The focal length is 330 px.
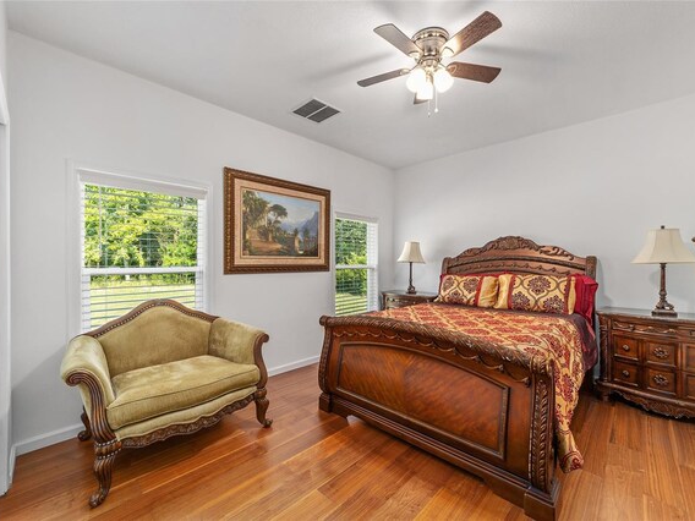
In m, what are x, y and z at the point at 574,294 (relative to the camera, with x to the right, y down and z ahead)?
(2.20, 0.32, 3.13)

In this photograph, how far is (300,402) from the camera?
298 centimetres

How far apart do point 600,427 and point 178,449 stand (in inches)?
123

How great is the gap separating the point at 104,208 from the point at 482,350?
2923 millimetres

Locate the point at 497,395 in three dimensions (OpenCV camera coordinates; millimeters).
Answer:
(840, 754, 1822)

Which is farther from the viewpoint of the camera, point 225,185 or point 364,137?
point 364,137

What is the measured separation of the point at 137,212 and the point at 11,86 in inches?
41.2

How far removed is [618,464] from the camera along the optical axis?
80.5 inches

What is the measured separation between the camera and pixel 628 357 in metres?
2.83

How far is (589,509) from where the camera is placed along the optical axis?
1682 mm

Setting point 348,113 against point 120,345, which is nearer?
point 120,345

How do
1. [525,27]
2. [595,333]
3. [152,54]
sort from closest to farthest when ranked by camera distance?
1. [525,27]
2. [152,54]
3. [595,333]

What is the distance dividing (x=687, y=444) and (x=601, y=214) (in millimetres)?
2136

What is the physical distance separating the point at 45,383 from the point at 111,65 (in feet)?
7.87

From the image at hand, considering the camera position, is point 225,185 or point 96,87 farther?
point 225,185

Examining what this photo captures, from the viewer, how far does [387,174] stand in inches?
202

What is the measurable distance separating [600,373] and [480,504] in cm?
212

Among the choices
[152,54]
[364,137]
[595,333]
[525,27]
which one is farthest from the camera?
[364,137]

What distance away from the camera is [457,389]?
1994 mm

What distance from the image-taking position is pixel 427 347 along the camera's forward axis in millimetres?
2156

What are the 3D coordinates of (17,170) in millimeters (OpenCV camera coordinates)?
(-2187, -598, 2259)

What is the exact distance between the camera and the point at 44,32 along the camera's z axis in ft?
7.38

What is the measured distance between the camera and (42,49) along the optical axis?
234cm
